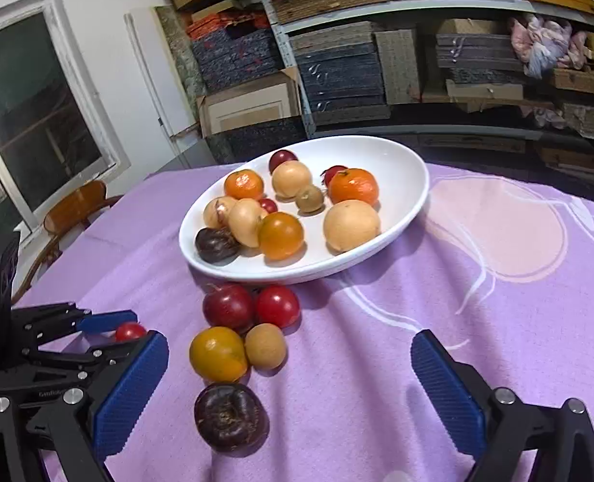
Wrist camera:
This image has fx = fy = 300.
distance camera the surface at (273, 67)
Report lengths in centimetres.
137.0 cm
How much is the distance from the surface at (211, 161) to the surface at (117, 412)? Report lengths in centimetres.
59.3 cm
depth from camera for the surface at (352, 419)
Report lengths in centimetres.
14.1 cm
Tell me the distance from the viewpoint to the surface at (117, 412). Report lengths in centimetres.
6.3 cm
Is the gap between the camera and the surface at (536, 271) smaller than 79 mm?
no
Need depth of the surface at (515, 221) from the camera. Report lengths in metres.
0.221 m
